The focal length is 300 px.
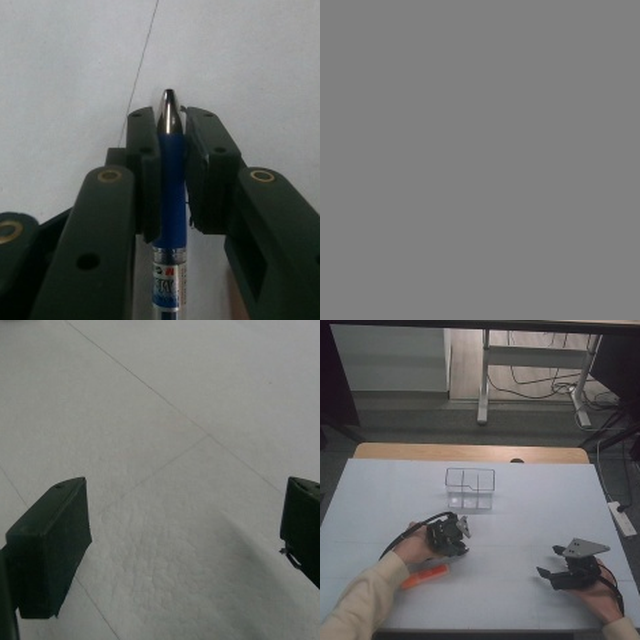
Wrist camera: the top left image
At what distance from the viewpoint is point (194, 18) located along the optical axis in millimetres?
114

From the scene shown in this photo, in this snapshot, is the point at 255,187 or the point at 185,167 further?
the point at 185,167

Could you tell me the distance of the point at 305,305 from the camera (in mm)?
49

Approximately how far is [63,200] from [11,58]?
0.191 feet

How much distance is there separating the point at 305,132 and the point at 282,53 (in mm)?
31

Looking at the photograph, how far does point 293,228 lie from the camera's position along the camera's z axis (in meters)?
0.061

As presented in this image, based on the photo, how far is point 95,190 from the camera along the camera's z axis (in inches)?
2.82

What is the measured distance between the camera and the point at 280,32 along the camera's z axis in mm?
114

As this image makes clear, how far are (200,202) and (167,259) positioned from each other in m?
0.024

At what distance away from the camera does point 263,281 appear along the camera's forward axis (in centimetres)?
6.4

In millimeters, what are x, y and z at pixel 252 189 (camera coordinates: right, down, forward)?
(23, 7, 74)

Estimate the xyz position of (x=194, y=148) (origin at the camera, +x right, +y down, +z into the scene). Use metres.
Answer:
(0.010, -0.004, 0.090)

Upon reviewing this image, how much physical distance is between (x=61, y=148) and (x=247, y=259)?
0.245 ft

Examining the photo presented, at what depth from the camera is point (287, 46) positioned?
0.114m

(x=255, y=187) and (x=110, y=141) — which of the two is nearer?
(x=255, y=187)

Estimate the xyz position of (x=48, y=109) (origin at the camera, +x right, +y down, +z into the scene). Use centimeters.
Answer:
(-4.3, -1.9, 11.0)

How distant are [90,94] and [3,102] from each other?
0.034 meters

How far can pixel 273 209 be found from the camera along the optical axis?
0.067 m

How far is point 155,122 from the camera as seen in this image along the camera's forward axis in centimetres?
9.7

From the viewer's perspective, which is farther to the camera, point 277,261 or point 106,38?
point 106,38

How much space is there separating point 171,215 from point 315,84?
7.4 centimetres
